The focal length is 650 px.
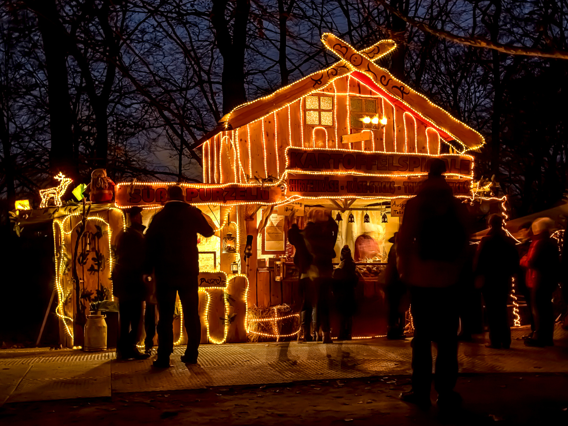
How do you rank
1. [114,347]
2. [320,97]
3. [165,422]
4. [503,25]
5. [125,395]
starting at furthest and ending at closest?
[503,25], [320,97], [114,347], [125,395], [165,422]

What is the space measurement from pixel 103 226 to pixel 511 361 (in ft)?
20.9

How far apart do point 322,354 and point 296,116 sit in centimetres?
665

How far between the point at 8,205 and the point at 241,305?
12.2 m

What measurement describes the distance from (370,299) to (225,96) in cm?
916

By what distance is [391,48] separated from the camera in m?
12.7

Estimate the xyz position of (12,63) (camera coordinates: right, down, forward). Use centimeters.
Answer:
(-926, -509, 2230)

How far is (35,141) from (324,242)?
627 inches

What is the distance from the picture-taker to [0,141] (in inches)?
936

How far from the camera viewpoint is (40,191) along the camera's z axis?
1094 centimetres

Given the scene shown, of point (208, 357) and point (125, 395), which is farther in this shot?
point (208, 357)

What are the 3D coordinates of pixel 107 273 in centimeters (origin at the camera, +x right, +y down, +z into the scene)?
(-279, 96, 1033)

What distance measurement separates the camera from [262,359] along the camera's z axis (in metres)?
7.81

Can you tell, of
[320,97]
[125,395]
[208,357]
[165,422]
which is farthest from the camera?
[320,97]

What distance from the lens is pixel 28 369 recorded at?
23.9 feet

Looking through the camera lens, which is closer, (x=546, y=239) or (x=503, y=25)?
(x=546, y=239)

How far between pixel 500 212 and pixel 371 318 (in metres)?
3.47

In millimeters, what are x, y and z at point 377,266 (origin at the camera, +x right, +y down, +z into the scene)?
(1851, 1048, 12818)

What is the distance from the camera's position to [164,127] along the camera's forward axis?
27.1m

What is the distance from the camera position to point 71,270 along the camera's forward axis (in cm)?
1047

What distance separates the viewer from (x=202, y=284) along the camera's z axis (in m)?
10.2

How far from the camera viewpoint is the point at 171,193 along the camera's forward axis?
758cm

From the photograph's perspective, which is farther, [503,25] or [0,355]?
[503,25]
